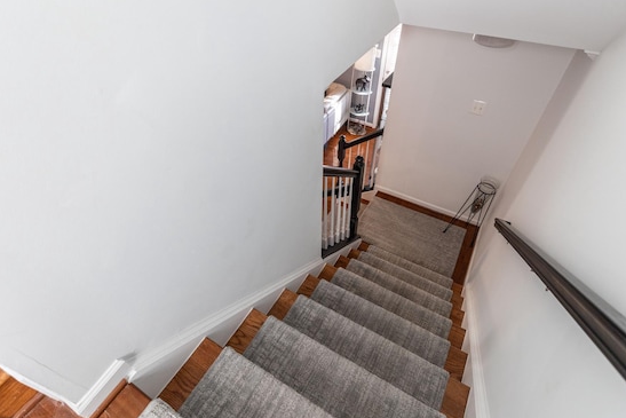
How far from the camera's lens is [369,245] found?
3.44m

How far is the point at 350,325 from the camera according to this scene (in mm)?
1716

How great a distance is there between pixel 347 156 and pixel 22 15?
192 inches

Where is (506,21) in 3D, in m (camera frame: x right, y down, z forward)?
(0.99, -0.96, 1.68)

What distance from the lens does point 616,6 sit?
1.42 meters

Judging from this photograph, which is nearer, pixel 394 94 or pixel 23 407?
pixel 23 407

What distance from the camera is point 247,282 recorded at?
4.97ft

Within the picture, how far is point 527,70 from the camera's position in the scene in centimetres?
272

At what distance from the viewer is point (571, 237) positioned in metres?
1.22

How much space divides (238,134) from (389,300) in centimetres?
165

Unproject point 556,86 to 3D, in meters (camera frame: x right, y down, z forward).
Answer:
(1.95, -0.98, 2.64)

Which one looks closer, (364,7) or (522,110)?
(364,7)

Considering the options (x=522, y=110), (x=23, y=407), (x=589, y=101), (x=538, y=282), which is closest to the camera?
(x=23, y=407)

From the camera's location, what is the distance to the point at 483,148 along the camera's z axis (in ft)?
10.7

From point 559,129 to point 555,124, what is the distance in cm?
21

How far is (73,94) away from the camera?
1.86 feet

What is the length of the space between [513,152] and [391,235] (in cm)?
142

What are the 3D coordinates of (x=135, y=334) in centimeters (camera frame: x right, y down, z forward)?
(-54, 38, 99)

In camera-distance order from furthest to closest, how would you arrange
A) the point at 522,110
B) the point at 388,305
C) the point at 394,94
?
the point at 394,94 → the point at 522,110 → the point at 388,305

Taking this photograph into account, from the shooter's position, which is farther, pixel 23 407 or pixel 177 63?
pixel 23 407

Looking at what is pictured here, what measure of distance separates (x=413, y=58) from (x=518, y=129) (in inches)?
45.9

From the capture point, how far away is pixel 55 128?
1.86ft

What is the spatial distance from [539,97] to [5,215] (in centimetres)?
342
